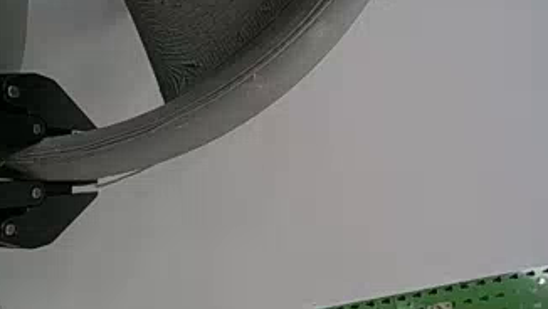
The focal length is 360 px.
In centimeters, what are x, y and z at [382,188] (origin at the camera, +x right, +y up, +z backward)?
(8.3, -2.7, -28.7)

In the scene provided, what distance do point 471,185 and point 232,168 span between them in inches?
7.21

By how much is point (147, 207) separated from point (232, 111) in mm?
209

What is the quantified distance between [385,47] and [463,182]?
0.388 ft

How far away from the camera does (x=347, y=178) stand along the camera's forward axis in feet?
0.94

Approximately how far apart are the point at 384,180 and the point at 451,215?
0.189 ft

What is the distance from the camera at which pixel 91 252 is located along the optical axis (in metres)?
0.29

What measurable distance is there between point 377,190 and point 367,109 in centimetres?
6.3

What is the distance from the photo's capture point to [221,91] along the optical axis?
0.10 metres

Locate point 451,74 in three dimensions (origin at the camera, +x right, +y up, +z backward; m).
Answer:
(0.133, 0.060, -0.286)

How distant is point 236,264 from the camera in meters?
0.29

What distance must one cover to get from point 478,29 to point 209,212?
0.25m

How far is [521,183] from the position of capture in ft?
0.94

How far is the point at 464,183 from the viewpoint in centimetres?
28.8

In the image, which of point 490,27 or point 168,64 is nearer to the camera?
point 168,64

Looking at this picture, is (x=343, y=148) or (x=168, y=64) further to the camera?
(x=343, y=148)

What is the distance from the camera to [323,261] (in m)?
0.29

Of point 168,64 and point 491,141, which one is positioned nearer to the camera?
point 168,64

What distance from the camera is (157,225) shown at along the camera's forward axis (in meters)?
0.29

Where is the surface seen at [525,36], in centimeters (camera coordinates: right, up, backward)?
(18.6, 8.8, -28.6)

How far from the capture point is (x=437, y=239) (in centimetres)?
28.8
